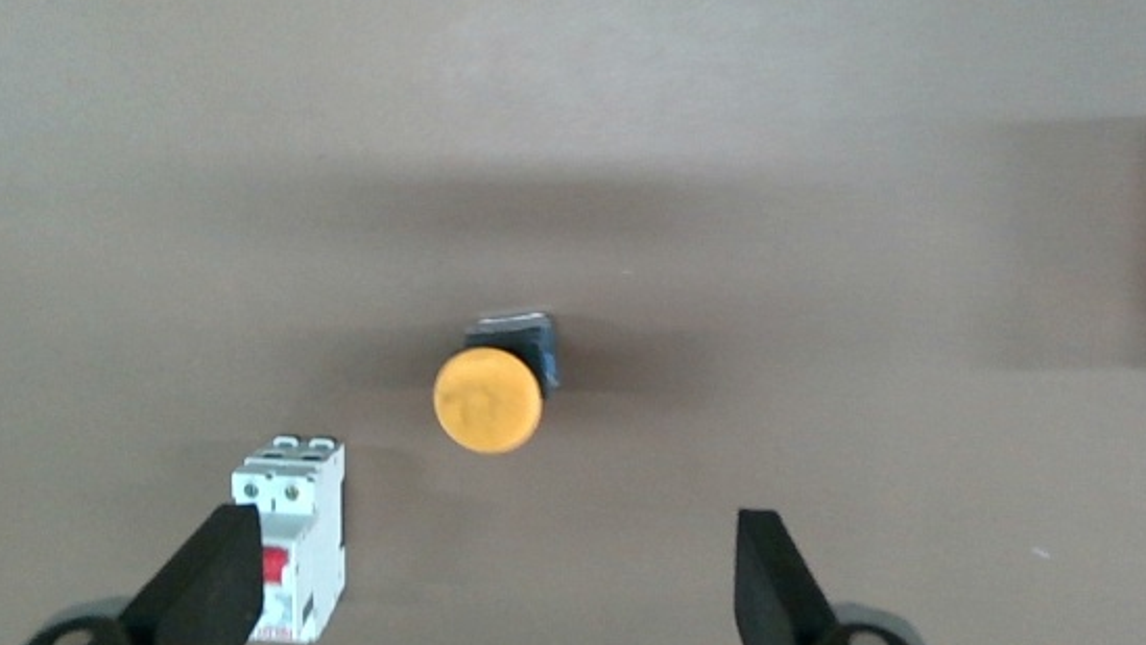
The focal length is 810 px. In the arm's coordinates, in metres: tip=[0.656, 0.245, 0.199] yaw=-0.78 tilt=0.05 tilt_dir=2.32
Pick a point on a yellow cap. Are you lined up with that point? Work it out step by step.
Yellow cap: at (487, 395)
Spot straight below the gripper: (553, 322)
Gap right in the picture ~ -0.021 m
Gap up in the picture ~ -0.012 m
Picture right, in the arm's axes = (cos(yaw), sin(yaw)) = (cos(-0.78), sin(-0.78)) = (0.711, -0.703)
Picture up, in the arm's axes = (-sin(yaw), cos(yaw)) = (0.703, 0.711)
Move = gap right * picture right + gap up * picture up = -0.021 * (0.711, -0.703) + (-0.012) * (0.703, 0.711) = (-0.023, 0.006) m
Target = tip + move = (0.656, 0.245) + (-0.023, 0.006) = (0.633, 0.251) m
Length of the move = sqrt((-0.023)**2 + 0.006**2) = 0.024 m
Lined up (within 0.02 m)? 0.024 >= 0.02, so no
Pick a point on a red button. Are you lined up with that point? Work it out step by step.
Red button: at (278, 562)
Spot straight below the gripper: (553, 322)
Gap right in the picture ~ -0.107 m
Gap up in the picture ~ -0.084 m
Picture right, in the arm's axes = (cos(yaw), sin(yaw)) = (cos(-0.78), sin(-0.78)) = (0.711, -0.703)
Picture up, in the arm's axes = (-sin(yaw), cos(yaw)) = (0.703, 0.711)
Move = gap right * picture right + gap up * picture up = -0.107 * (0.711, -0.703) + (-0.084) * (0.703, 0.711) = (-0.135, 0.015) m
Target = tip + move = (0.656, 0.245) + (-0.135, 0.015) = (0.521, 0.260) m
Length of the move = sqrt((-0.135)**2 + 0.015**2) = 0.136 m
Lined up (within 0.02 m)? 0.136 >= 0.02, so no
